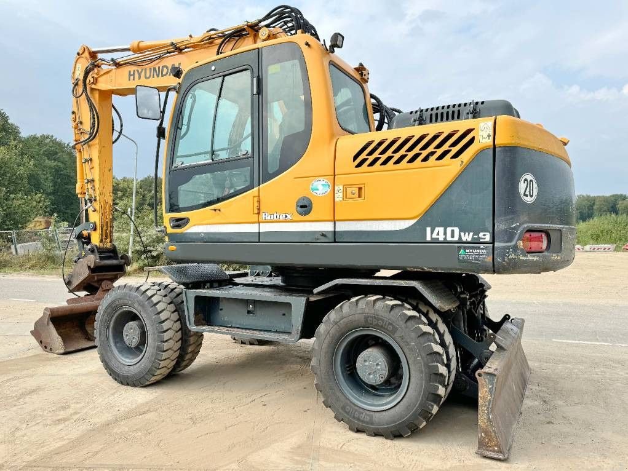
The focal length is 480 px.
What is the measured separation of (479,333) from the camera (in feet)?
16.0

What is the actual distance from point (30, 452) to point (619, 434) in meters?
4.29

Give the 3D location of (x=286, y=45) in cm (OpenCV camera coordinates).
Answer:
(-24, -169, 427)

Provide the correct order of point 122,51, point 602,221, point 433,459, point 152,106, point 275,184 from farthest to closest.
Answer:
point 602,221 → point 122,51 → point 152,106 → point 275,184 → point 433,459

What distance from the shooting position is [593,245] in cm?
2219

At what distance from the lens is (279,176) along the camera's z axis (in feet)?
13.8

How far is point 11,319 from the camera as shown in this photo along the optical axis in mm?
8422

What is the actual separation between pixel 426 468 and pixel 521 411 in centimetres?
137

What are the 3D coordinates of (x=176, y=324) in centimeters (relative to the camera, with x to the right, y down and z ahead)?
(-138, 90, 481)

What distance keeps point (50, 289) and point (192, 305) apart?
1052 cm

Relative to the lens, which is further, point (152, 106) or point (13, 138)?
point (13, 138)

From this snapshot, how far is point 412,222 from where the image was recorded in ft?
11.9

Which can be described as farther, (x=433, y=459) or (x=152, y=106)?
(x=152, y=106)

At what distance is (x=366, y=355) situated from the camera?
3725 millimetres

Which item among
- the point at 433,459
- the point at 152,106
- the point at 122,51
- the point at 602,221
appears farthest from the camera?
the point at 602,221

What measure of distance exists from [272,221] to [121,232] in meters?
19.6

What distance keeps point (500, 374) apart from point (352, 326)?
112 centimetres

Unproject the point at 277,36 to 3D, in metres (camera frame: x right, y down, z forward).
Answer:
(-0.37, -1.98, 4.78)

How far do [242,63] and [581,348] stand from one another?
5.37 metres

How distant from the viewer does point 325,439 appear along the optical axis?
359 centimetres

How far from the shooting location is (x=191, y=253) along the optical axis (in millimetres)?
4754

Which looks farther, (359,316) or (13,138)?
(13,138)

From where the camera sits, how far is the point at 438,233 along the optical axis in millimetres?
3541
